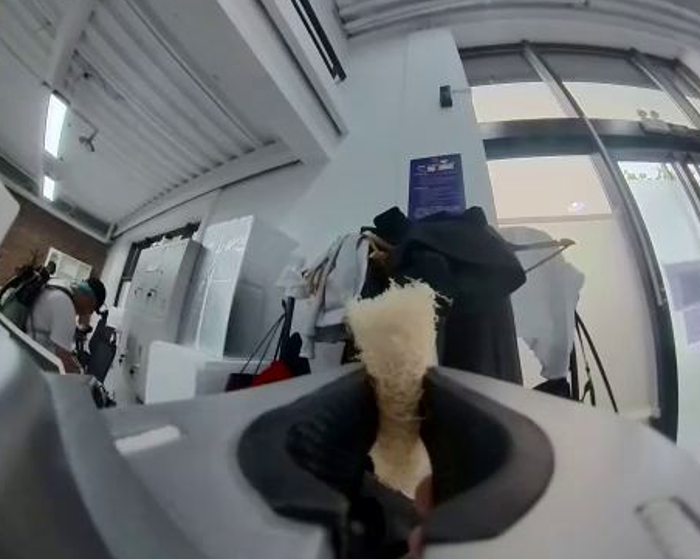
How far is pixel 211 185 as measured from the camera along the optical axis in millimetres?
2237

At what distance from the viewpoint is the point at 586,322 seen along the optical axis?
85.4cm

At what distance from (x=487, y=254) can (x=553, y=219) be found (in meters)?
1.15

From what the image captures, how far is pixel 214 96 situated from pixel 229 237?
130.5 cm

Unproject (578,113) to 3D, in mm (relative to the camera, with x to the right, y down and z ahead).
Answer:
(1791, -1333, 1006)

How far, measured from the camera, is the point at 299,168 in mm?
1747

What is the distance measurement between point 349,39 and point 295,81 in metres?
2.31

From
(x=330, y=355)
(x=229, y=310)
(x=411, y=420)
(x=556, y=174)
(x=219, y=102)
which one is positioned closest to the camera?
(x=411, y=420)

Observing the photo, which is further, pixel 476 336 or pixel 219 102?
pixel 219 102

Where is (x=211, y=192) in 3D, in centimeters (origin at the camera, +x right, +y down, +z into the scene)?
(-153.4, -88.2, 233.2)

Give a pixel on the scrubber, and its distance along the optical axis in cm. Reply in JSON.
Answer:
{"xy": [398, 352], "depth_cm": 8.7}

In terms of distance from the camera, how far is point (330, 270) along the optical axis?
872mm

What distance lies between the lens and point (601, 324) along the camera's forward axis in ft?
2.63

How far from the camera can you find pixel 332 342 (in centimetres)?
83.2

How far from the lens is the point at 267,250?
1.22m

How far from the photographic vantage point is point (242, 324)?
108.1 cm

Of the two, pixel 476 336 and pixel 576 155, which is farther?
pixel 576 155

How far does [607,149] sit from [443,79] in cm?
147.2
